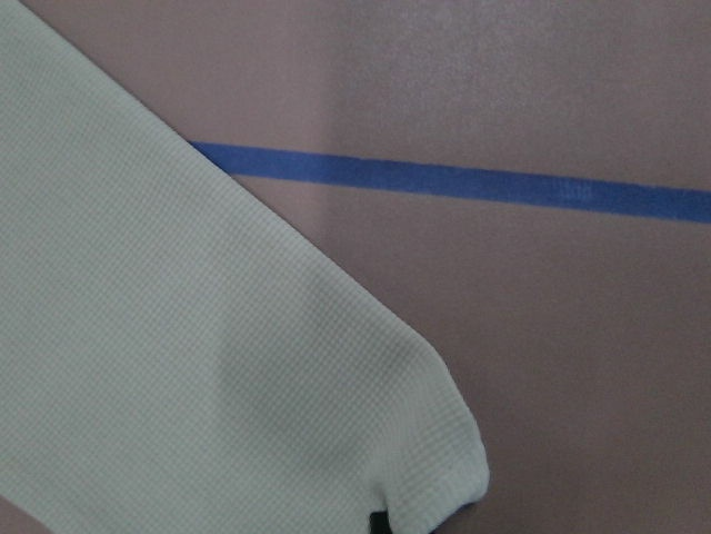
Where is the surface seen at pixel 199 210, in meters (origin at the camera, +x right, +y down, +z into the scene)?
(-0.054, -0.019, 0.177)

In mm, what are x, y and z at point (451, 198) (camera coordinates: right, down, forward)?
(31, -22, 169)

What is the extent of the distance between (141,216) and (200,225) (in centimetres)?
2.2

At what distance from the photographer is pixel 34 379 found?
7.08 inches

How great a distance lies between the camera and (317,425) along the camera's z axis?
0.169 meters

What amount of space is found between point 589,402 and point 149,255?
0.502 feet

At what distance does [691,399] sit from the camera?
0.158m

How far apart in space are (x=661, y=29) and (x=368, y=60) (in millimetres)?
95

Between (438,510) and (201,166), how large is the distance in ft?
0.439

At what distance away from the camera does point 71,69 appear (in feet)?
0.603

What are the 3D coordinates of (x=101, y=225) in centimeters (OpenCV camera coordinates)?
(-9.0, -1.4, 18.0)

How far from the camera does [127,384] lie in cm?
17.6

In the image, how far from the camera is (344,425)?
16.8 centimetres

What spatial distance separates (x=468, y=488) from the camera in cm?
15.5

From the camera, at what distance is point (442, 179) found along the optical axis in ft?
0.556

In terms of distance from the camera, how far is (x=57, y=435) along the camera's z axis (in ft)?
0.583

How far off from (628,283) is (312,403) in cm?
10.8

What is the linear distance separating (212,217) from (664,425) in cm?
16.0
